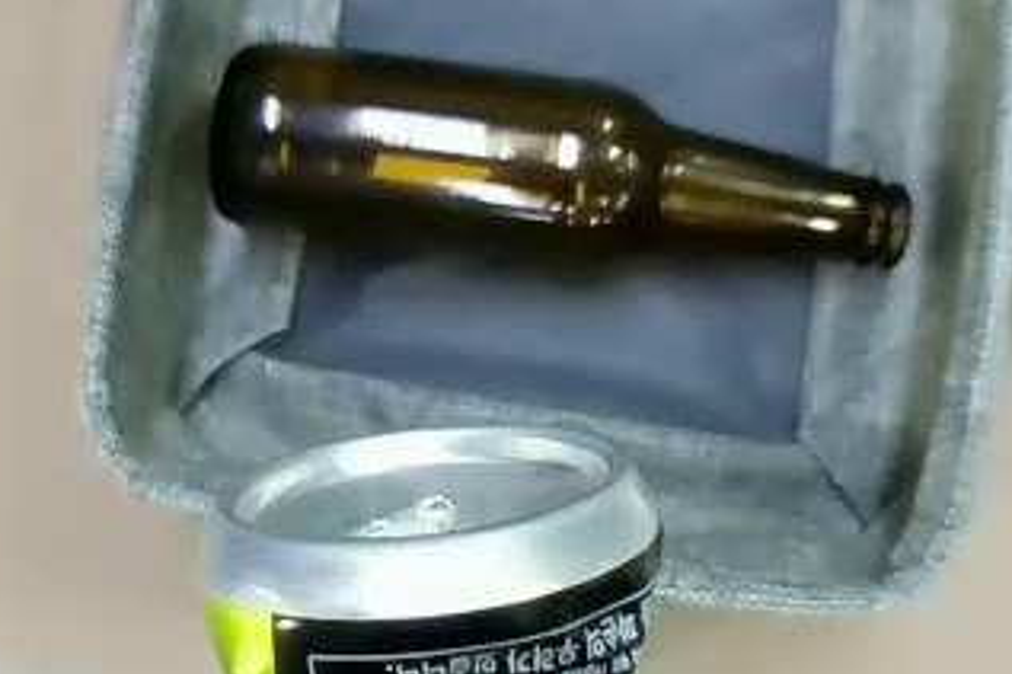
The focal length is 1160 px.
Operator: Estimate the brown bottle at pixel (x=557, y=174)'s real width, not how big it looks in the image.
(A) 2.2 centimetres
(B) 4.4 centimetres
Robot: B
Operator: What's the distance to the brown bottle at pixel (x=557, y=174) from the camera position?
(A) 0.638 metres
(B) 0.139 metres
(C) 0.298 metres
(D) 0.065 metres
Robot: C
